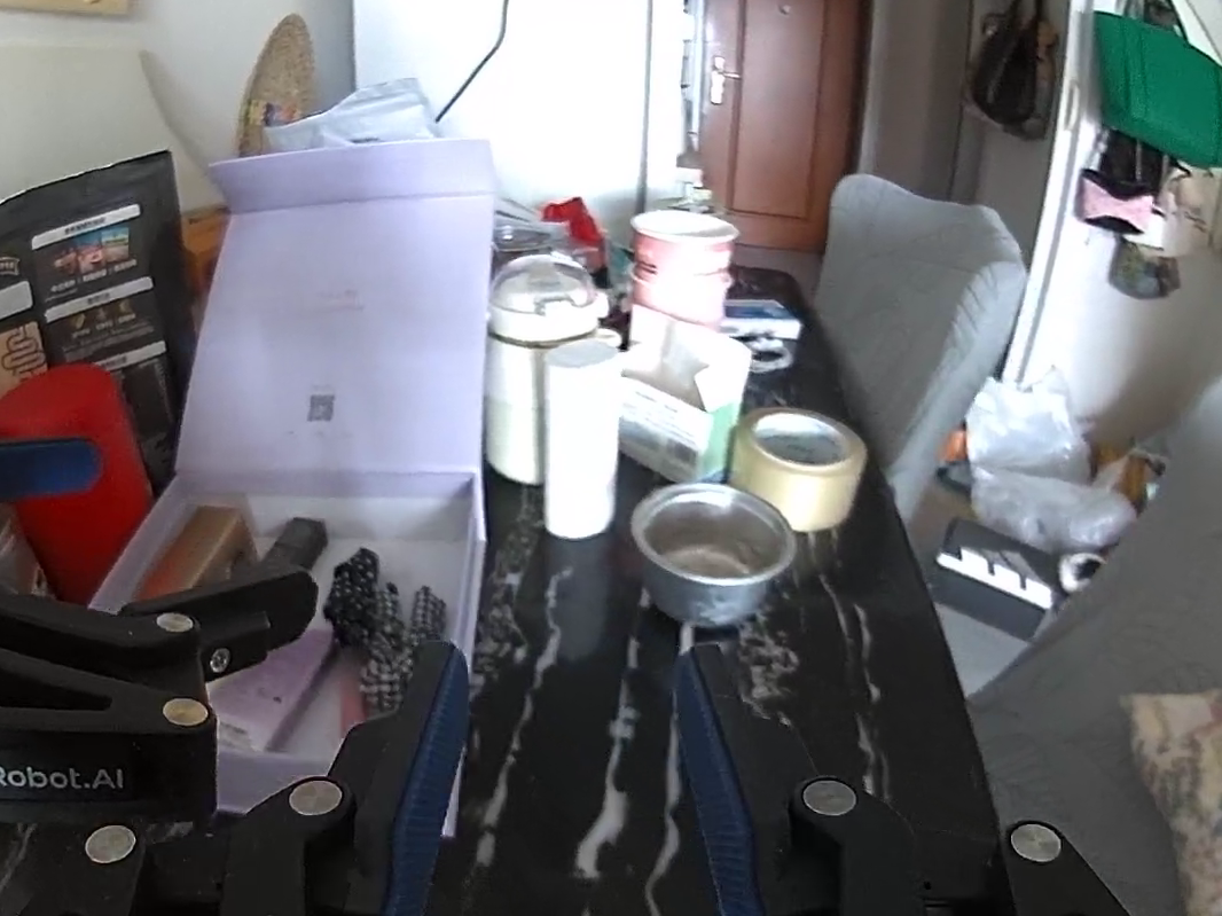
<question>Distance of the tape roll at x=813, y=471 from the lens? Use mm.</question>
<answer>480mm</answer>
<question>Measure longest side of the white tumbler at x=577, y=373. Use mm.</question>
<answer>137mm</answer>
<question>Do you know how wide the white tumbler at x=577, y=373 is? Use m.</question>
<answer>0.047m</answer>
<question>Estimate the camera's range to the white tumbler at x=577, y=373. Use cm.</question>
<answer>42.8cm</answer>
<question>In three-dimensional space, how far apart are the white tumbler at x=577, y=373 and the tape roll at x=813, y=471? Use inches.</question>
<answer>7.3in</answer>
